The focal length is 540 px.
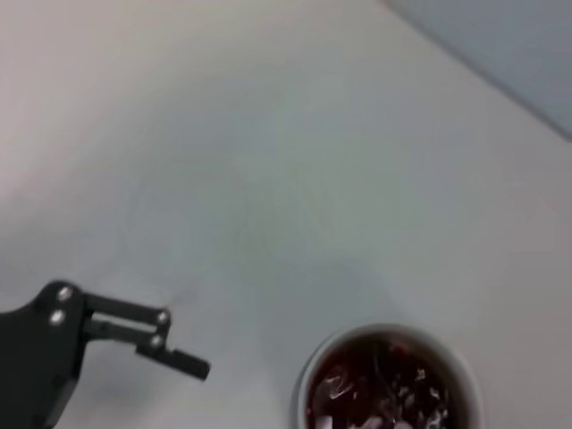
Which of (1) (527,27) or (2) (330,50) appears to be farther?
(2) (330,50)

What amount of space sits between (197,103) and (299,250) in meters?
0.141

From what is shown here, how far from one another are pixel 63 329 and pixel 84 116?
234mm

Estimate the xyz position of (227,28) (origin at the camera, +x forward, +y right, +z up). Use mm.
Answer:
(431, -51, 149)

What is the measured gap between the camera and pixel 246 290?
0.345m

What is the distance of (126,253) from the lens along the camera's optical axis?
36.1 centimetres

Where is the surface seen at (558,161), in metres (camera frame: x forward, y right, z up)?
(0.366, 0.178, 0.036)

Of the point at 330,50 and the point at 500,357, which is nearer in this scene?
the point at 500,357

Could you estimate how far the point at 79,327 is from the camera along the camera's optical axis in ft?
0.712

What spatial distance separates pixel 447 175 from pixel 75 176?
259 millimetres

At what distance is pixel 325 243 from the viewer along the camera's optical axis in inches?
13.94

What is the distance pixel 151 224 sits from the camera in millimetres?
368

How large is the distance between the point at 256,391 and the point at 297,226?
0.107 m

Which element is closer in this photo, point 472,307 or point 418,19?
point 472,307

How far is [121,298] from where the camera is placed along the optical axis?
0.349m

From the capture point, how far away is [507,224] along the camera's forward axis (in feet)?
1.152

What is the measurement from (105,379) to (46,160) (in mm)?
166

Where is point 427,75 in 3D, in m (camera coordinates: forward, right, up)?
(0.400, 0.100, 0.103)

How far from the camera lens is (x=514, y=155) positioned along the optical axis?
0.370 meters

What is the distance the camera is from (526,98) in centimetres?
37.7

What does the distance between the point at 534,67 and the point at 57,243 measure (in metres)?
0.334
